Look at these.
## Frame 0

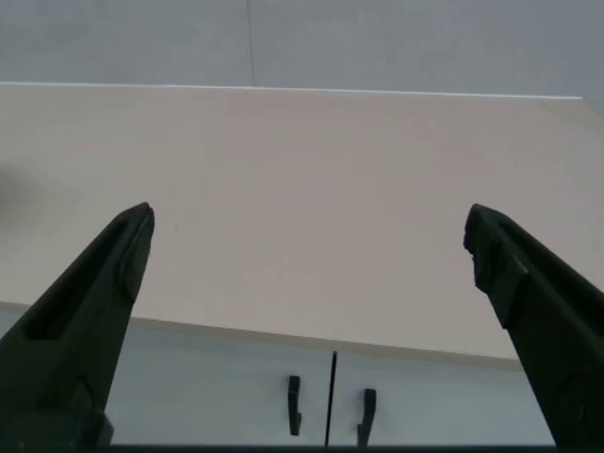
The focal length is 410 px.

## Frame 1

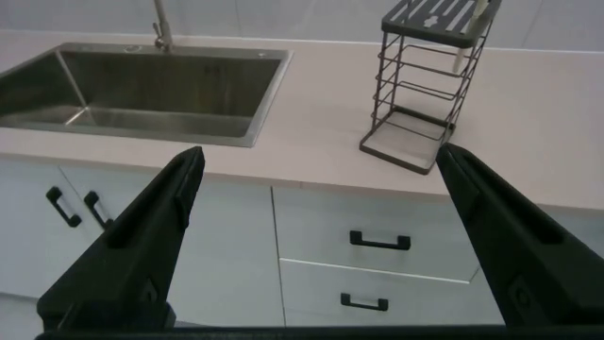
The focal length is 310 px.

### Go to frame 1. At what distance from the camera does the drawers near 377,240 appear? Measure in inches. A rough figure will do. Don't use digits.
Nineteen inches

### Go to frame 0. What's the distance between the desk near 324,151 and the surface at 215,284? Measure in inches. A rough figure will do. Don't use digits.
Eleven inches

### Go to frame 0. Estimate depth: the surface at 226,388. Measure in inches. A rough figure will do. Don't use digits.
Seventeen inches

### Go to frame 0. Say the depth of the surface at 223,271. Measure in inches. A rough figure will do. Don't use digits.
Sixteen inches

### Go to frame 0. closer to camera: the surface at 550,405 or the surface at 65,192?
The surface at 550,405

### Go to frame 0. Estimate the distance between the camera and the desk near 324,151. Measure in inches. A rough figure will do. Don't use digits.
Twenty-three inches

